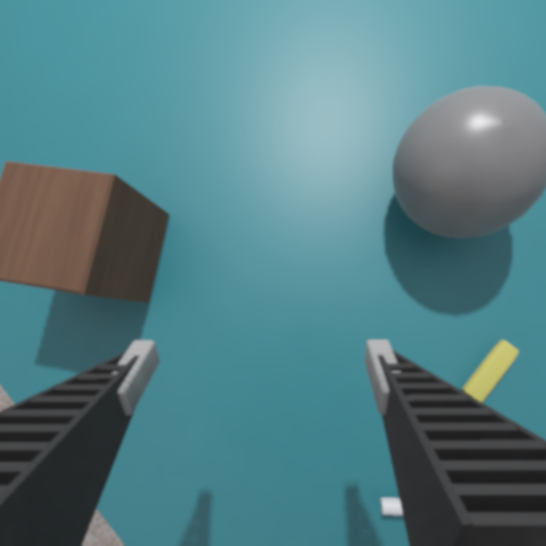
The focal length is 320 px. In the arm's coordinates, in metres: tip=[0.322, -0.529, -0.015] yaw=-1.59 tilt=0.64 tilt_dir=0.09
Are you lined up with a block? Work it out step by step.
Block: pixel (71, 233)
Going straight down, the gripper lands at: (289, 338)
Error right in the picture ~ -0.090 m
Error up in the picture ~ 0.047 m
Picture right, in the arm's axes = (cos(yaw), sin(yaw)) = (cos(-1.59), sin(-1.59)) = (-0.019, -1.000)
Picture up, in the arm's axes = (-sin(yaw), cos(yaw)) = (1.000, -0.019)
Move = error right * picture right + error up * picture up = -0.090 * (-0.019, -1.000) + 0.047 * (1.000, -0.019) = (0.049, 0.089) m
Target = tip + move = (0.322, -0.529) + (0.049, 0.089) = (0.371, -0.440) m
Length of the move = sqrt(0.049**2 + 0.089**2) = 0.102 m
Lined up (within 0.02 m)? 0.102 >= 0.02, so no
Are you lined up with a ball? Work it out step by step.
Ball: pixel (474, 161)
Going straight down, the gripper lands at: (289, 338)
Error right in the picture ~ 0.077 m
Error up in the picture ~ 0.069 m
Picture right, in the arm's axes = (cos(yaw), sin(yaw)) = (cos(-1.59), sin(-1.59)) = (-0.019, -1.000)
Picture up, in the arm's axes = (-sin(yaw), cos(yaw)) = (1.000, -0.019)
Move = error right * picture right + error up * picture up = 0.077 * (-0.019, -1.000) + 0.069 * (1.000, -0.019) = (0.068, -0.078) m
Target = tip + move = (0.322, -0.529) + (0.068, -0.078) = (0.390, -0.607) m
Length of the move = sqrt(0.068**2 + (-0.078)**2) = 0.103 m
Lined up (within 0.02 m)? 0.103 >= 0.02, so no
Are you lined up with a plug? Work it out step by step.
Plug: pixel (491, 370)
Going straight down, the gripper lands at: (289, 338)
Error right in the picture ~ 0.103 m
Error up in the picture ~ -0.015 m
Picture right, in the arm's axes = (cos(yaw), sin(yaw)) = (cos(-1.59), sin(-1.59)) = (-0.019, -1.000)
Picture up, in the arm's axes = (-sin(yaw), cos(yaw)) = (1.000, -0.019)
Move = error right * picture right + error up * picture up = 0.103 * (-0.019, -1.000) + (-0.015) * (1.000, -0.019) = (-0.017, -0.103) m
Target = tip + move = (0.322, -0.529) + (-0.017, -0.103) = (0.305, -0.632) m
Length of the move = sqrt((-0.017)**2 + (-0.103)**2) = 0.104 m
Lined up (within 0.02 m)? 0.104 >= 0.02, so no
